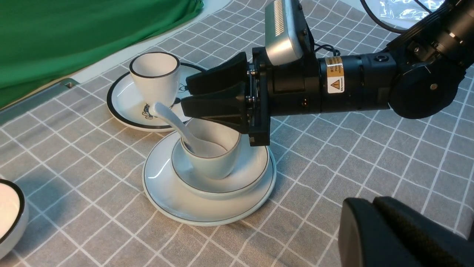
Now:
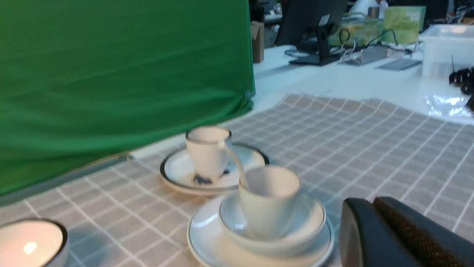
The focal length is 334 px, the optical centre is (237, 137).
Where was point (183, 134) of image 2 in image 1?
[127, 48]
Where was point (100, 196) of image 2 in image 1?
[48, 135]
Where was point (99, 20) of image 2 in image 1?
out of view
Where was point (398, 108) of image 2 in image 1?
[352, 9]
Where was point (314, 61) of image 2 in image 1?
out of view
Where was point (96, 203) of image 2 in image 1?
[46, 144]
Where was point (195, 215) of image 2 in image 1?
[148, 157]
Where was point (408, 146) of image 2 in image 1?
hidden
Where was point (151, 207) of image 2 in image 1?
[104, 146]
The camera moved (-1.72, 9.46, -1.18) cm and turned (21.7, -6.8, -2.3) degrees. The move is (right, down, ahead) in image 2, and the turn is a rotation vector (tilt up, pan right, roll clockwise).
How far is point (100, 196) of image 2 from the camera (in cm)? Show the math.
Same point in image 1: (48, 135)
Lens distortion: small
Corrected for the turn = (48, 135) rotated by (-21.7, 6.8, 2.3) degrees = (85, 257)
Disparity in y = 257 - 196 = 61 px
Pixels from centre = 257 - 137 = 120 px
Depth = (focal length * move down - pixels from centre * move ahead) / disparity = (334 * 9.46 - 120 * (-1.18)) / 61 = (3159.64 - (-141.6)) / 61 = 3301.24 / 61 = 54.1 cm
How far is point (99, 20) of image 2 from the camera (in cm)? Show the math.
Same point in image 1: out of view, so can't triangulate
Depth ≈ 60.0 cm
